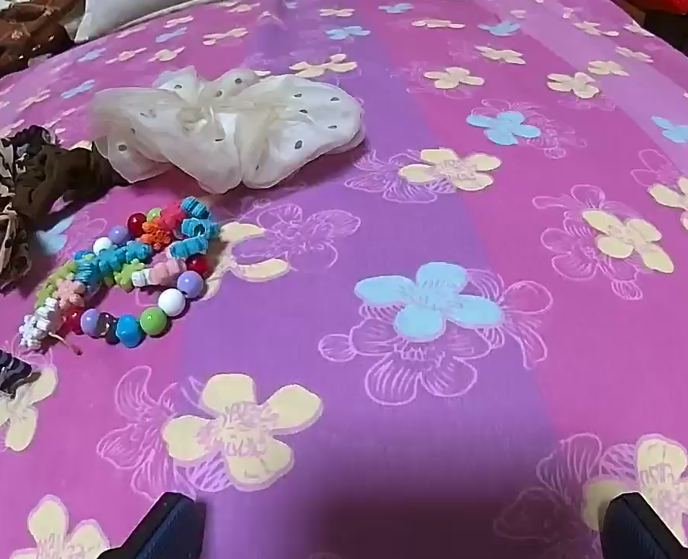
distance camera the point at (682, 509)
Use cm. Round it. Leave out the unit.
9

which one closer to camera, the point at (214, 374) or the point at (128, 47)?
point at (214, 374)

Between the point at (128, 47) and the point at (682, 509), how far is it, in cm? Round it. Leave out the unit.
61

I'd like the distance from the camera to the point at (143, 189). Use cm. Round it. Leave out the unit.
22

